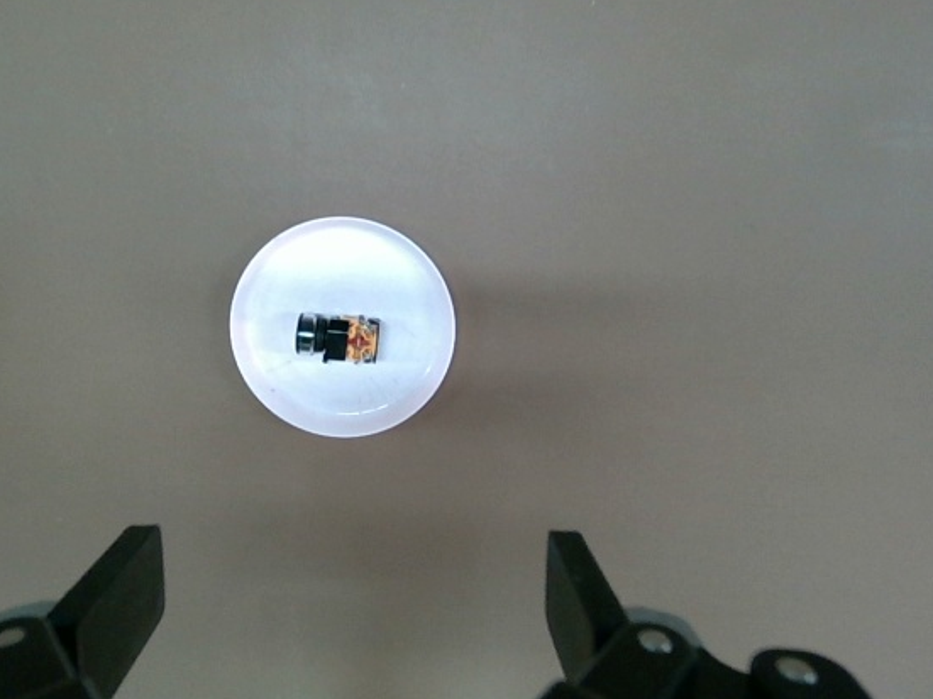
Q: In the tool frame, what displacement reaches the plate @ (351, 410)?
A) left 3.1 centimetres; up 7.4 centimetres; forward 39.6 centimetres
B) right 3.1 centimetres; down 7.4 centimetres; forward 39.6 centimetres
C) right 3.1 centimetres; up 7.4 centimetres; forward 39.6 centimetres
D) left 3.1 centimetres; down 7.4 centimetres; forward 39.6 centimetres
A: D
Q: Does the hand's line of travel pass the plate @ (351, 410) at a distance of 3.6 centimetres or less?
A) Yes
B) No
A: B
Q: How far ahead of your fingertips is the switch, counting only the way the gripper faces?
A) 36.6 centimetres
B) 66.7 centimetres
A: A
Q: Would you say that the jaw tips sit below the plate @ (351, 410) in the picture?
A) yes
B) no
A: A
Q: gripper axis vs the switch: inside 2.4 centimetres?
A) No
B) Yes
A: A
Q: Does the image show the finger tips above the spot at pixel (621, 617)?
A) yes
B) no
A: A
